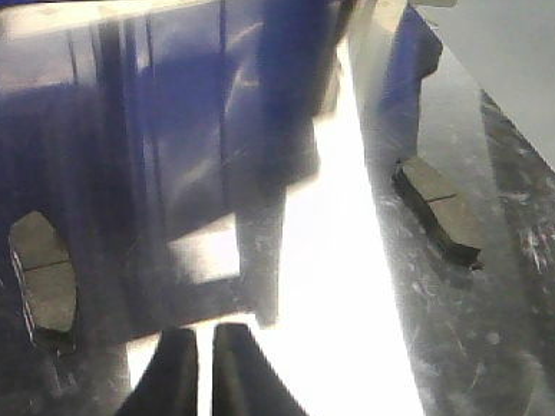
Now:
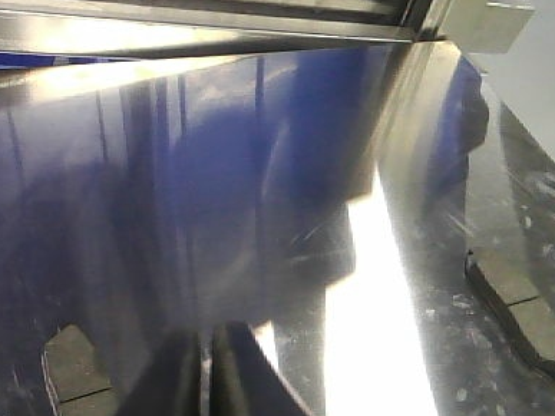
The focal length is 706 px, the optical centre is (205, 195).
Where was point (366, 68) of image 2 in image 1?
[321, 11]
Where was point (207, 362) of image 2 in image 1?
on the gripper
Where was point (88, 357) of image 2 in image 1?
[49, 237]
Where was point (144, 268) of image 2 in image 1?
[102, 171]
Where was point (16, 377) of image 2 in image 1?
out of view
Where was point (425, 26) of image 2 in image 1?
out of view
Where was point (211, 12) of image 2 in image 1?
out of view
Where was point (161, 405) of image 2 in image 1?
on the gripper
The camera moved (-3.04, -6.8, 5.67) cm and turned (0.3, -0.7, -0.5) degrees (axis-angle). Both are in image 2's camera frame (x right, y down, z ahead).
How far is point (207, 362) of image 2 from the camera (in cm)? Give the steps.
Match in image 1: it moves with the camera, so can't triangulate
Estimated depth ≈ 10.5 cm
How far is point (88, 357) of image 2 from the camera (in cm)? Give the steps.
Match in image 1: (49, 237)
Lens distortion: small
With the camera's turn undone = (49, 237) rotated by (-0.3, 0.7, 0.5) degrees = (58, 239)
Shift in y = 239 − 357 = -118 px
Pixels from centre = 239 − 195 = 44 px
Depth = (focal length × move down − pixels from centre × move ahead) / shift = (706 × (-6.8) − 44 × 5.67) / (-118) = (-4800.8 − 249.48) / (-118) = -5050.28 / (-118) = 42.8 cm
